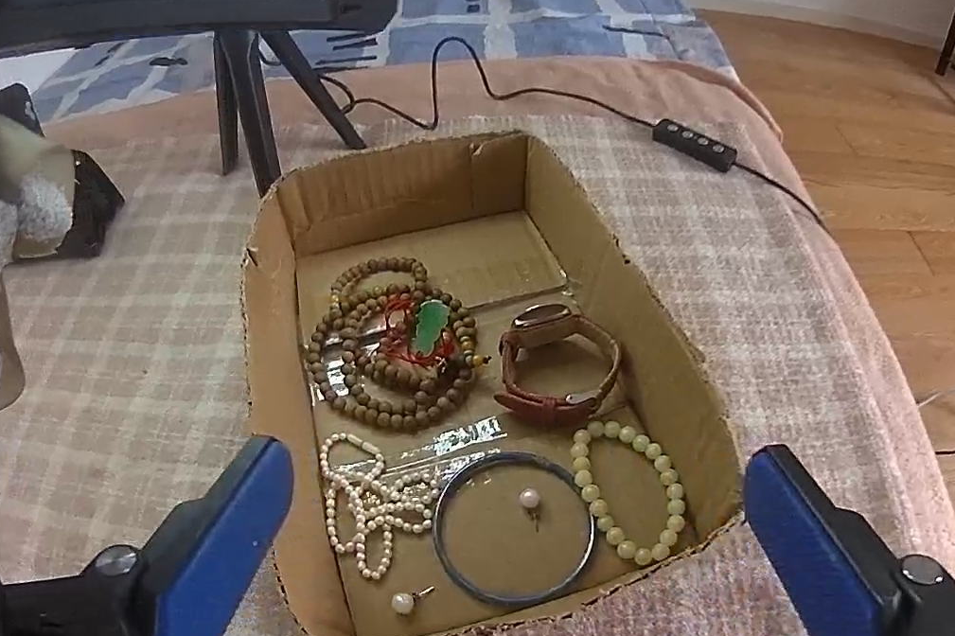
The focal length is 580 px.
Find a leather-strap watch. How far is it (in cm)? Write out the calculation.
Location: (553, 321)
Edges: (503, 334), (603, 400)
Size in the image = sqrt((603 - 503)**2 + (400 - 334)**2) = 120 px
Real size ~ 5.8 cm
Depth = focal length * real size / size in the image = 580 * 5.8 / 120 = 28.0 cm
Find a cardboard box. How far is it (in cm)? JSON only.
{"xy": [500, 222], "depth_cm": 37.2}
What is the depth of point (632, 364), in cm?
27.5
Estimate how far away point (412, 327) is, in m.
0.31
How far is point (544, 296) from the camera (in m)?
0.33
